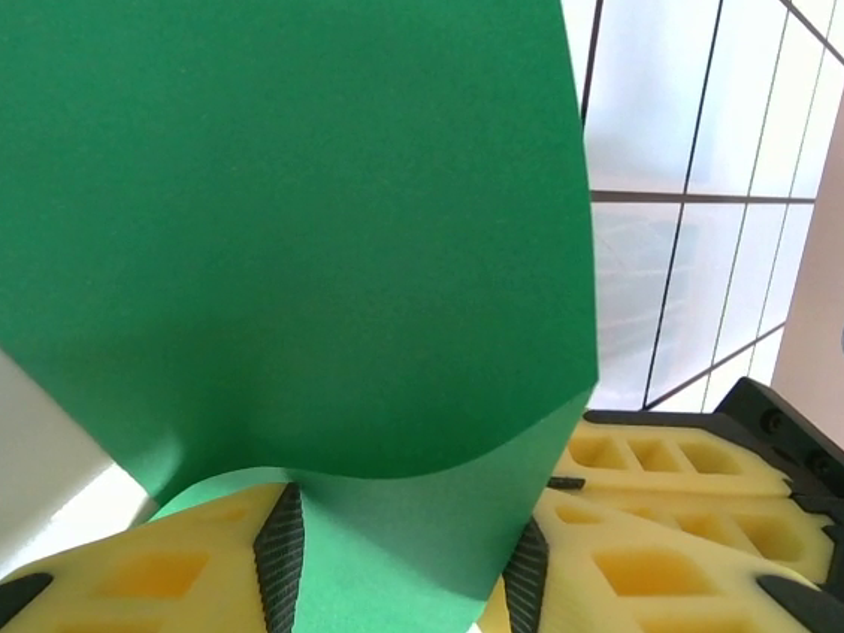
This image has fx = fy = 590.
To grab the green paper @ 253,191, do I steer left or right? left
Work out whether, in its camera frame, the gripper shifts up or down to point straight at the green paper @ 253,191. up
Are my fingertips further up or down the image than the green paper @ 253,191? down
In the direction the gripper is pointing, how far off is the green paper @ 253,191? about 0.7 in
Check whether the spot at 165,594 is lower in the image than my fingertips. yes
